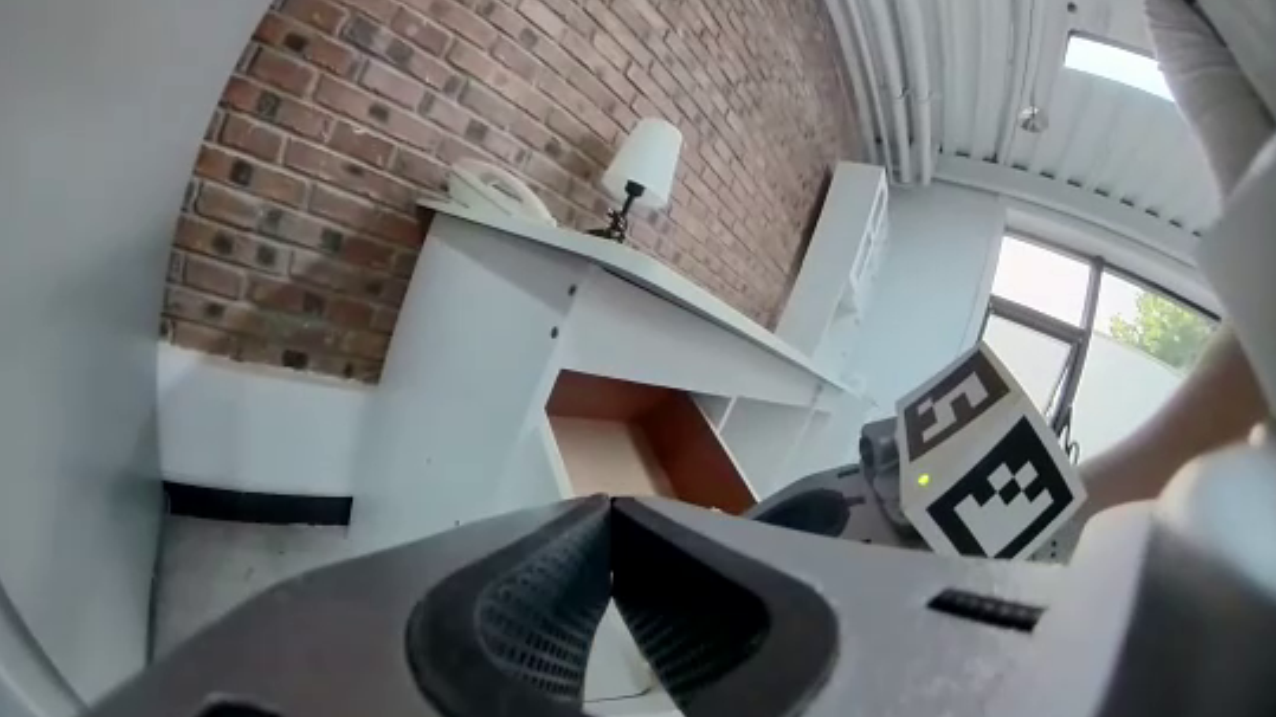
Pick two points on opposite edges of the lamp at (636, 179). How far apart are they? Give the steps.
Actual span ≈ 13.9 cm
Edge pixels: (608, 173), (670, 187)
Apparent span = sqrt((670 - 608)^2 + (187 - 173)^2) = 64 px
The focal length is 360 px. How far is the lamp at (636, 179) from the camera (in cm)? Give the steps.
Distance = focal length * actual span / apparent span = 360 * 13.9 / 64 = 78.2 cm
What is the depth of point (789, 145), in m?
1.36
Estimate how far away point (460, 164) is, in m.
0.53
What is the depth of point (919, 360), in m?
2.03
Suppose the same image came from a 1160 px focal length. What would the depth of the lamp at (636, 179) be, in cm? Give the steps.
Distance = focal length * actual span / apparent span = 1160 * 13.9 / 64 = 251.9 cm
